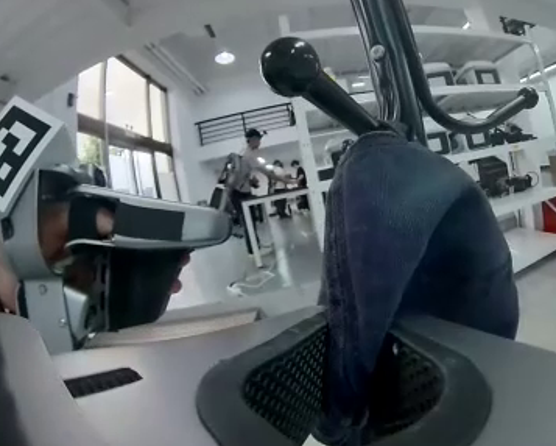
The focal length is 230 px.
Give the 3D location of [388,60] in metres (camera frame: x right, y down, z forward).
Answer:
(0.079, -0.126, 0.141)

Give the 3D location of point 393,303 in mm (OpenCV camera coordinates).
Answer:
(42, 32, 81)

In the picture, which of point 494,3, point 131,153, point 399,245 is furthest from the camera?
point 131,153

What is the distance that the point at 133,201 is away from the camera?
0.484ft

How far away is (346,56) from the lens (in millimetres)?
1268

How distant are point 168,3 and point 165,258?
8.157 ft

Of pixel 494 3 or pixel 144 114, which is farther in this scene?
pixel 144 114

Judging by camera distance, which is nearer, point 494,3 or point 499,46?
point 499,46

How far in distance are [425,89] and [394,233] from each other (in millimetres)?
144

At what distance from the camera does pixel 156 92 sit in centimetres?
556.7

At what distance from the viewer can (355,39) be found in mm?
1059

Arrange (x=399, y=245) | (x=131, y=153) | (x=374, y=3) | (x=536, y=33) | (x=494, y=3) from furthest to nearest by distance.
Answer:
1. (x=131, y=153)
2. (x=536, y=33)
3. (x=494, y=3)
4. (x=374, y=3)
5. (x=399, y=245)

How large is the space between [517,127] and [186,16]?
289.6 centimetres

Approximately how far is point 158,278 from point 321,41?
1.402 metres

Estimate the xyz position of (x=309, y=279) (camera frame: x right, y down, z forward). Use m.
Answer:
(0.265, 0.513, 2.108)

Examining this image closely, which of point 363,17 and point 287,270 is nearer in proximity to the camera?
point 363,17

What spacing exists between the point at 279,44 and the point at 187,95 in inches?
308.71

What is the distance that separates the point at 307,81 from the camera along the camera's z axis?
7.8cm

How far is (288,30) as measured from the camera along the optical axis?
1.046 metres

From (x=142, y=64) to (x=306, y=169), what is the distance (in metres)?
5.936

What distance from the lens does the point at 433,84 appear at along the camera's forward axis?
1.110 metres

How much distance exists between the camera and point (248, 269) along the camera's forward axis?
2.647 metres

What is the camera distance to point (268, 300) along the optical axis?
1798 millimetres
